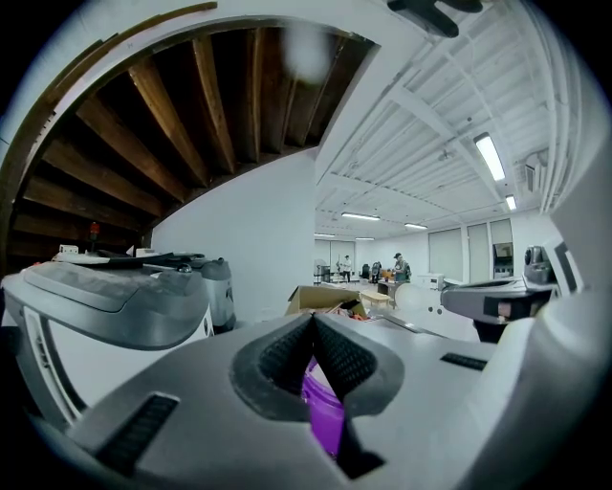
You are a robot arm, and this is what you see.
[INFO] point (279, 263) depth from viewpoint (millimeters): 1461
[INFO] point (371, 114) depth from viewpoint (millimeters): 939
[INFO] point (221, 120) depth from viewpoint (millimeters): 690
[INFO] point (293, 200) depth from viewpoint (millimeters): 1520
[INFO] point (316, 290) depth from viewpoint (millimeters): 1026
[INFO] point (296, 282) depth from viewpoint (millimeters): 1533
